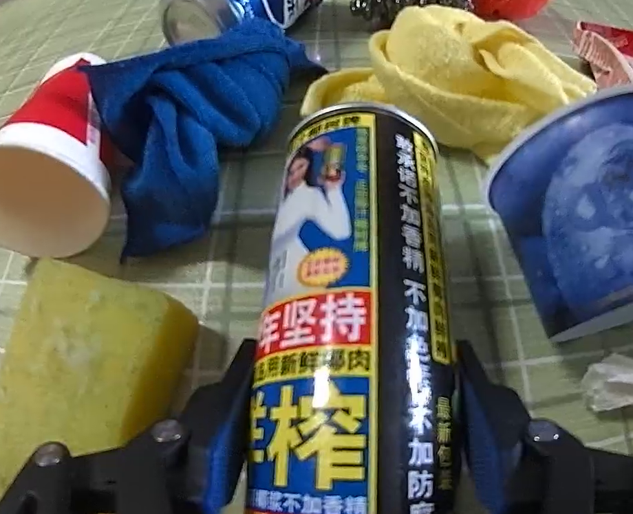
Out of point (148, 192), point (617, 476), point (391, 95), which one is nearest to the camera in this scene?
point (617, 476)

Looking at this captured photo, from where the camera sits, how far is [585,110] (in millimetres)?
85

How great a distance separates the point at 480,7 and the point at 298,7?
123 millimetres

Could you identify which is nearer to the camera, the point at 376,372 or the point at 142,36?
the point at 376,372

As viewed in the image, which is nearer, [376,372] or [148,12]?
[376,372]

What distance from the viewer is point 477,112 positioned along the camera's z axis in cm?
15.5

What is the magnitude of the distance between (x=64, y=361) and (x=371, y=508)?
9.8 cm

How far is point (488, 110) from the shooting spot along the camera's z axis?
0.15 metres

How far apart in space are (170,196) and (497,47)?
147 mm

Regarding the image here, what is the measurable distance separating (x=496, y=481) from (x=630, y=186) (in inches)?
2.87

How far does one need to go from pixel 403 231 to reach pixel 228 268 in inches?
2.98

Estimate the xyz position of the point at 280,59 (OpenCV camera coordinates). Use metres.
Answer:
(-0.017, -0.087, 0.171)

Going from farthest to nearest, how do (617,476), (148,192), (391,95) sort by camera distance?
(391,95), (148,192), (617,476)

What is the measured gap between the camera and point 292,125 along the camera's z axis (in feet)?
0.62

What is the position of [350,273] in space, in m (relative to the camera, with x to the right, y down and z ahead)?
(0.007, 0.004, 0.091)

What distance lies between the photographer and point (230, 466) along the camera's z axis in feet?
0.26

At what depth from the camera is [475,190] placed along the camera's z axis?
16.3 cm

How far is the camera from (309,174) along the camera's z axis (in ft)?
0.36

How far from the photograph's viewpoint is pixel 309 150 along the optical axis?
0.11 m

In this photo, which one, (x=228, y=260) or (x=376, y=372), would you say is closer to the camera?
(x=376, y=372)

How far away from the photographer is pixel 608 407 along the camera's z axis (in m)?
0.10

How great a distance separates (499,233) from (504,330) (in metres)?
0.04

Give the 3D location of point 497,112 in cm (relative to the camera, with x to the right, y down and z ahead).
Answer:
(7.4, -6.0, 15.4)
